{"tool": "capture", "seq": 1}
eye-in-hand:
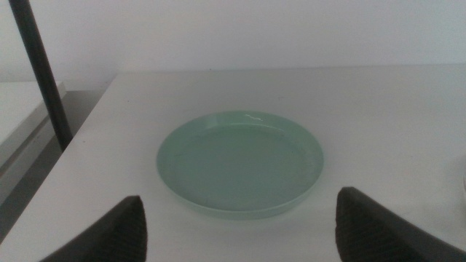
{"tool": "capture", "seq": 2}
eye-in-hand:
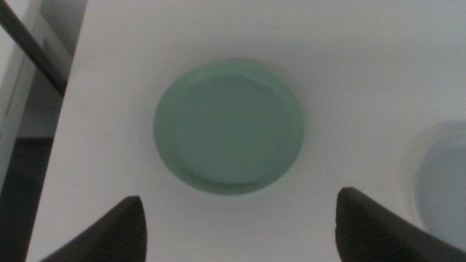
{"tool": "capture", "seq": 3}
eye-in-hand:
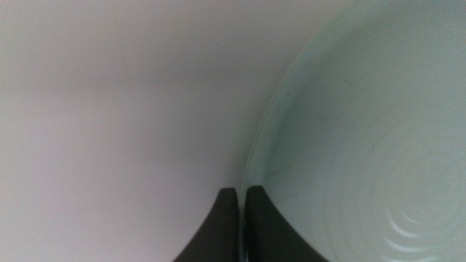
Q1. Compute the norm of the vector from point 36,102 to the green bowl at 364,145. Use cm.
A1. Straight-line distance, point 36,102 to the green bowl at 364,145: 12.1 centimeters.

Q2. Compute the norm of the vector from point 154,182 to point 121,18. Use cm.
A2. In the real scene, point 154,182 and point 121,18 are separated by 6.0 centimeters, point to point.

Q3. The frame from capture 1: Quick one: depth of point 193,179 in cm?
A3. The depth at point 193,179 is 36.1 centimeters.

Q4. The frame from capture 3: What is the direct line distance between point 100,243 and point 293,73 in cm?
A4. The distance of point 100,243 from point 293,73 is about 9.6 centimeters.

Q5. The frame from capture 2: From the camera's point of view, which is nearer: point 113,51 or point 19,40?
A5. The nearer to the camera, of point 113,51 and point 19,40, is point 19,40.

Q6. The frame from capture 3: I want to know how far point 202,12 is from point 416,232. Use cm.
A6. Straight-line distance, point 202,12 to point 416,232: 12.6 centimeters.

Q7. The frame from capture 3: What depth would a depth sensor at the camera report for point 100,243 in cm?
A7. The camera sees point 100,243 at a depth of 12.3 centimeters.

